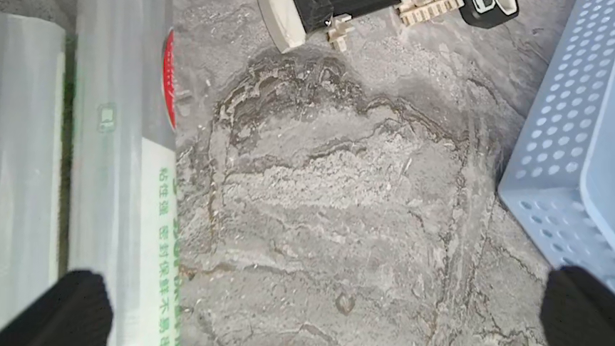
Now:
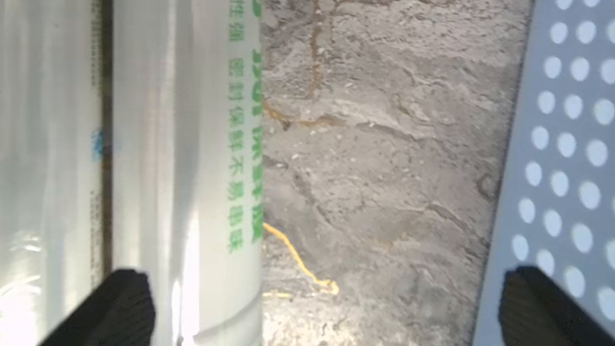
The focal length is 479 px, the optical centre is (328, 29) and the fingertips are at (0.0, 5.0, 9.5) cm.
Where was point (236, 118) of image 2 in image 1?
[164, 270]
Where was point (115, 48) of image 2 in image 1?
[73, 231]
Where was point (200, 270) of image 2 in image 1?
out of view
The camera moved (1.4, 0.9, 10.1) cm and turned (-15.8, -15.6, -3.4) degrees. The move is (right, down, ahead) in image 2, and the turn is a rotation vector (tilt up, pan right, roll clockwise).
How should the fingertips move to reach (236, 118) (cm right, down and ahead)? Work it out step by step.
In image 1: (164, 270)
Lens distortion: small
Corrected for the turn = (164, 270) rotated by (15.8, 15.6, 3.4) degrees = (300, 108)
Parallax in x = 300 − 236 = 64 px
Pixels from centre = 300 − 328 = -28 px
Depth = (focal length × move right − pixels from centre × move ahead) ÷ parallax = (479 × 1.4 − (-28) × 10.1) ÷ 64 = (670.6 − (-282.8)) ÷ 64 = 953.4 ÷ 64 = 14.9 cm
Right of the camera ≈ -2.9 cm
Down from the camera ≈ 2.6 cm
From the fingertips = (right, down, depth) − fingertips = (-2.9, 2.6, 14.9) − (0.0, 5.0, 9.5) = (-2.9, -2.4, 5.4) cm
Is that point where the fingertips would close? no
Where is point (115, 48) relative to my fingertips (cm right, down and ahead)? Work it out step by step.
In image 1: (73, 231)
Lens distortion: small
Corrected for the turn = (73, 231) rotated by (15.8, 15.6, 3.4) degrees = (228, 67)
Parallax in x = 228 − 115 = 113 px
Pixels from centre = 228 − 328 = -100 px
Depth = (focal length × move right − pixels from centre × move ahead) ÷ parallax = (479 × 1.4 − (-100) × 10.1) ÷ 113 = (670.6 − (-1010)) ÷ 113 = 1680.6 ÷ 113 = 14.9 cm
Right of the camera = (x − centre x) × depth ÷ focal length = (115 − 328) × 14.9 ÷ 479 = -6.6 cm
Down from the camera = (y − centre y) × depth ÷ focal length = (48 − 29) × 14.9 ÷ 479 = 0.6 cm
From the fingertips = (right, down, depth) − fingertips = (-6.6, 0.6, 14.9) − (0.0, 5.0, 9.5) = (-6.6, -4.4, 5.4) cm
Is that point where the fingertips would close? no
